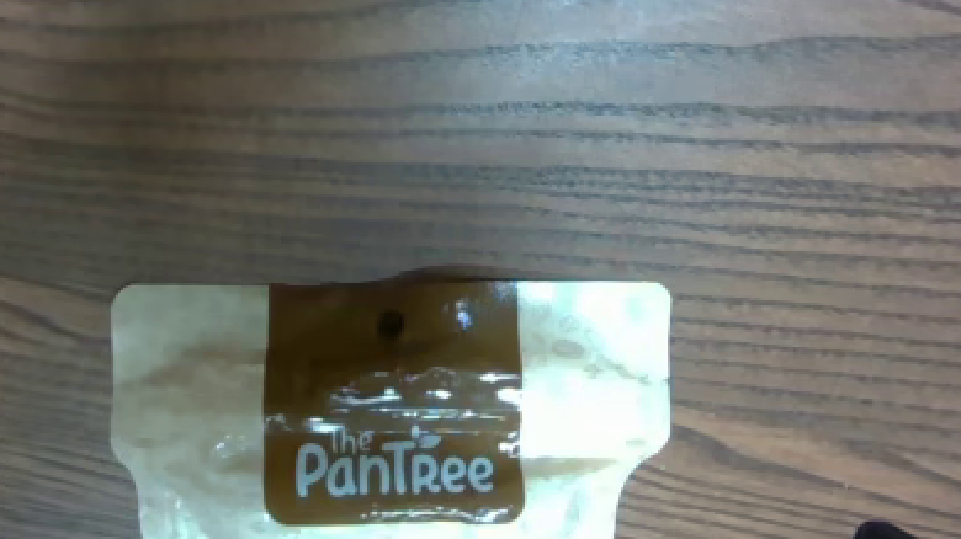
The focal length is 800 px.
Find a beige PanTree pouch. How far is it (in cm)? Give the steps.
Position in the image: (385, 434)
Edges: (141, 503), (617, 503)
Size in pixels = 617 - 141 = 476 px
Physical size ≈ 13.8 cm
Depth = focal length · physical size / size in pixels = 800 · 13.8 / 476 = 23.2 cm
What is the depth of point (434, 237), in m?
0.221
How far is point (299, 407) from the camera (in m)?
0.213
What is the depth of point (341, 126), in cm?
21.1
